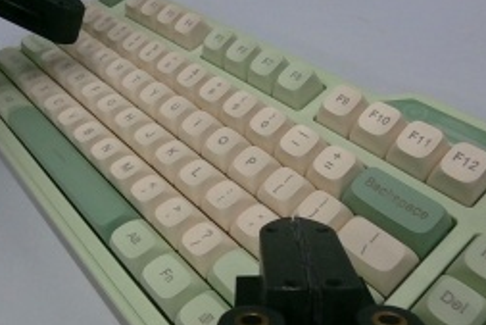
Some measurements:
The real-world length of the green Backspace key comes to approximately 1.4 in.
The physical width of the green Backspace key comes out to 0.7 in.
